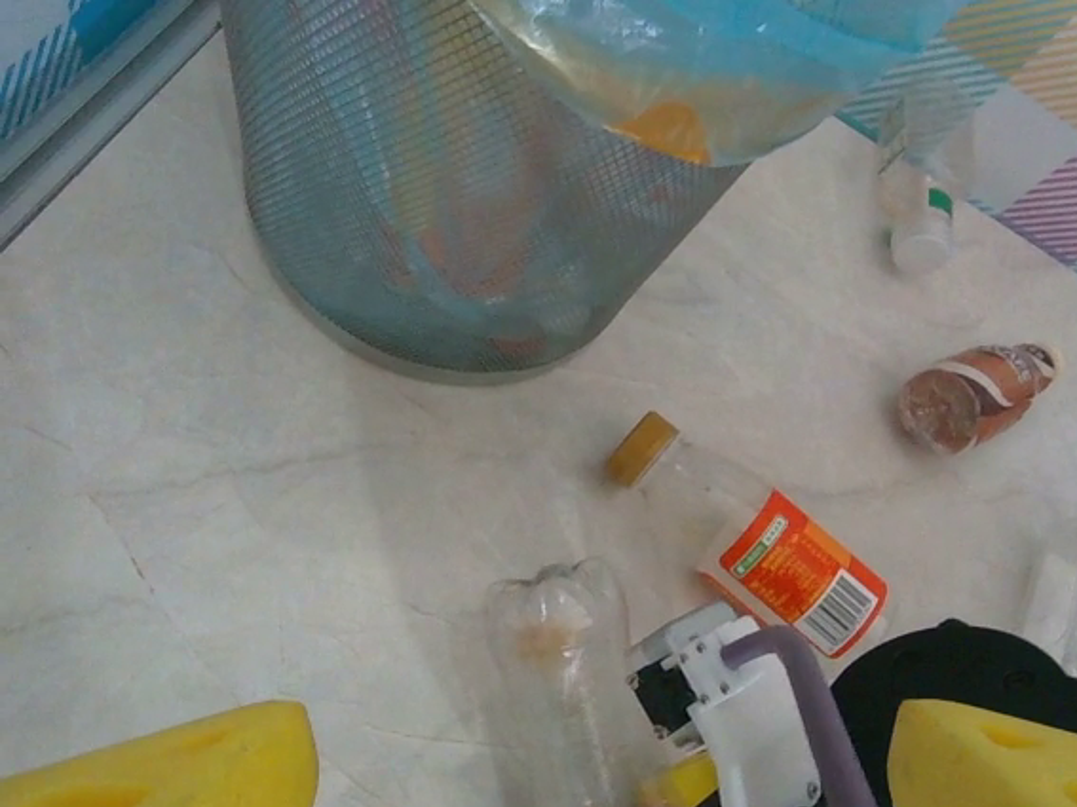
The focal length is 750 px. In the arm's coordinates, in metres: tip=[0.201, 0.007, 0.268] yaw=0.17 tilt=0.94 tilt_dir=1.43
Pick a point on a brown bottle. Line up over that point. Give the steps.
Brown bottle: at (977, 394)
Going straight down, the gripper lands at: (365, 775)
Gap right in the image ≈ 0.321 m
Gap up in the image ≈ 0.208 m
Image right, in the arm's axes = (cos(yaw), sin(yaw)) = (cos(0.17), sin(0.17)) = (0.986, 0.169)
Image up, in the arm's axes = (-sin(yaw), cos(yaw)) = (-0.169, 0.986)
Move = gap right × image right + gap up × image up = 0.321 × (0.986, 0.169) + 0.208 × (-0.169, 0.986) = (0.281, 0.259) m
Target = tip + move = (0.201, 0.007) + (0.281, 0.259) = (0.482, 0.266) m
Length of the move = √(0.281² + 0.259²) = 0.382 m
Lined up to begin with (within 0.02 m)? 0.382 ≥ 0.02, so no
